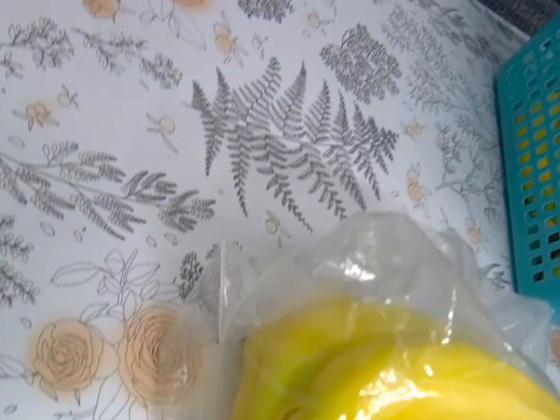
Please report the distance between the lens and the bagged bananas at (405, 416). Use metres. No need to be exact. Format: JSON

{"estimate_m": 0.18}

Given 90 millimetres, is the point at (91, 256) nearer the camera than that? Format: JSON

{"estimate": false}

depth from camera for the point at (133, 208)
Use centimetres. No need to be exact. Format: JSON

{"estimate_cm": 22}

